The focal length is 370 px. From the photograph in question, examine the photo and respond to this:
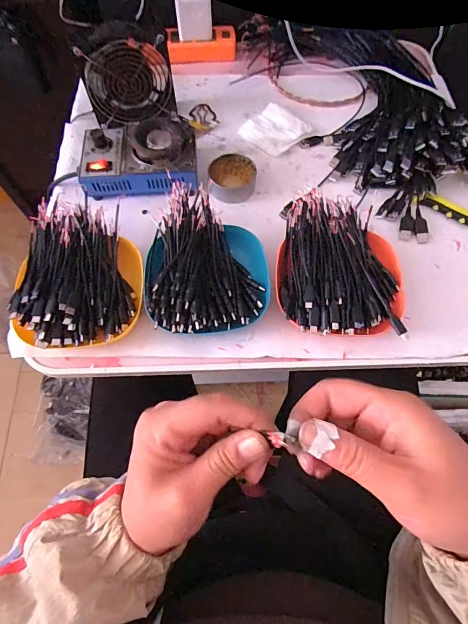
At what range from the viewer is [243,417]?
0.210m

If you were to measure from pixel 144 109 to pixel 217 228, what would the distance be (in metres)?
0.254

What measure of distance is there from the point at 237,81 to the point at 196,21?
111mm

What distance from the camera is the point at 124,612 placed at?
0.703 ft

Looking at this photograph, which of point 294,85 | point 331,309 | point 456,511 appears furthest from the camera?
point 294,85

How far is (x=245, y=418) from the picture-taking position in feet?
0.691

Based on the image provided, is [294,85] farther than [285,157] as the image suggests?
Yes

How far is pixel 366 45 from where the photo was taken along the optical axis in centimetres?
59.2

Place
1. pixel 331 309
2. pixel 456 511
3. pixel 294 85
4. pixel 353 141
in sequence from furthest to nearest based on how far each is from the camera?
pixel 294 85, pixel 353 141, pixel 331 309, pixel 456 511

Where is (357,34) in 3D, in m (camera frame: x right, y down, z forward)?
(0.201, -0.451, 0.598)

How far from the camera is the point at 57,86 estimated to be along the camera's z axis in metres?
0.690

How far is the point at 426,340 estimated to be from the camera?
0.407 metres

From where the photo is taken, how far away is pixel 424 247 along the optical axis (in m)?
0.460

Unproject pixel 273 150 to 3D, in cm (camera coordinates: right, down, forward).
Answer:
(5.7, -23.2, 52.6)

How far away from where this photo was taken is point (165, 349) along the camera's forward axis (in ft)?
1.346

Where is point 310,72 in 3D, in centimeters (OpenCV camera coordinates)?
(12.4, -38.8, 59.7)

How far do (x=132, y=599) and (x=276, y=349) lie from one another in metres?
0.251

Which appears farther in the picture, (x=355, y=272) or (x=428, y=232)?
(x=428, y=232)

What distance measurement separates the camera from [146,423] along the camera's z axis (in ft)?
0.717

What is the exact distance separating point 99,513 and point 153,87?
536 mm

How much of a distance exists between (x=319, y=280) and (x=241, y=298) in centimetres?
8.5

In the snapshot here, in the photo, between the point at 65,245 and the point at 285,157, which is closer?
the point at 65,245

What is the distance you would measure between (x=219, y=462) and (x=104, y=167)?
1.337 ft
